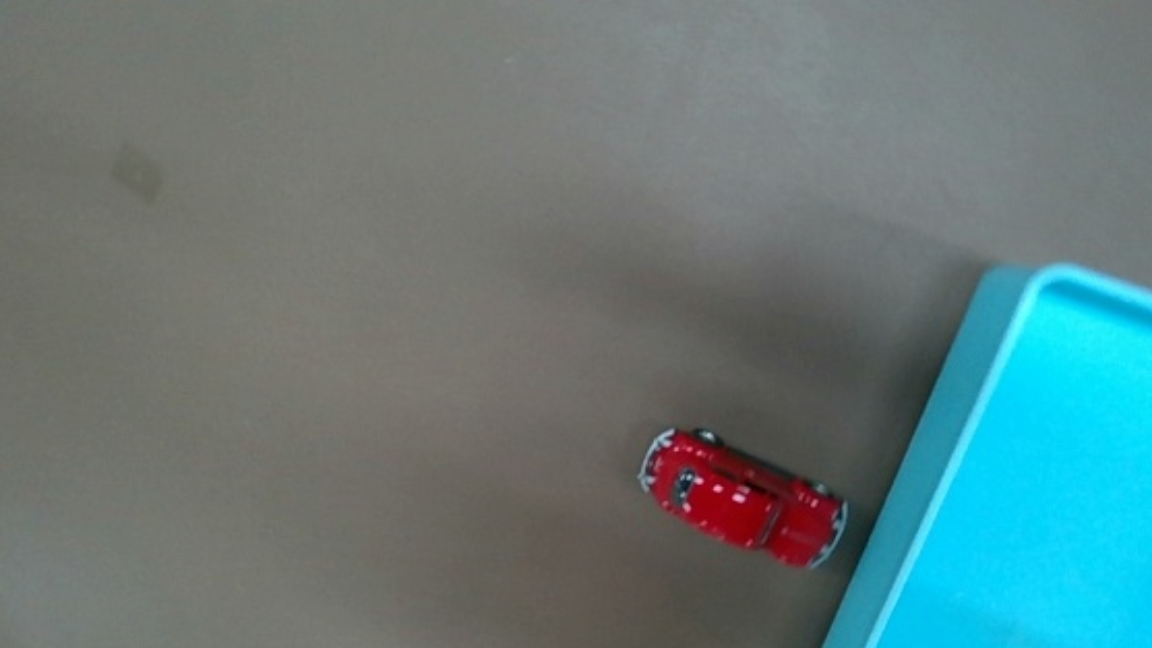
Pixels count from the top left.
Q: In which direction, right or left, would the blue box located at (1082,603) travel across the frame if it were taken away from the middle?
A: right
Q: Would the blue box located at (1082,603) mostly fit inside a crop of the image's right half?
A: yes
